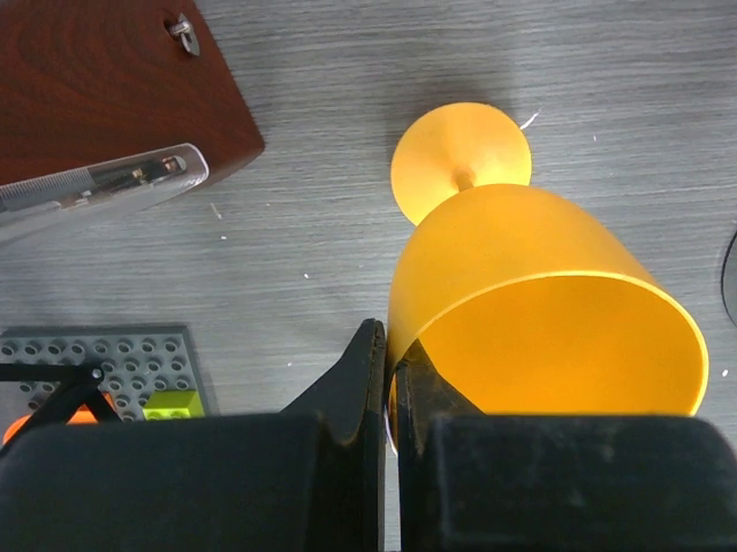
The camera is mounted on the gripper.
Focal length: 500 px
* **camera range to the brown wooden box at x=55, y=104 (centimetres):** 16.4
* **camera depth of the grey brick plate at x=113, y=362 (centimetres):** 35.4
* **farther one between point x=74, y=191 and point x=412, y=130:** point x=412, y=130
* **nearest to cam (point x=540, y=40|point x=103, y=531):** point x=103, y=531
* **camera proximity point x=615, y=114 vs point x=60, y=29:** point x=60, y=29
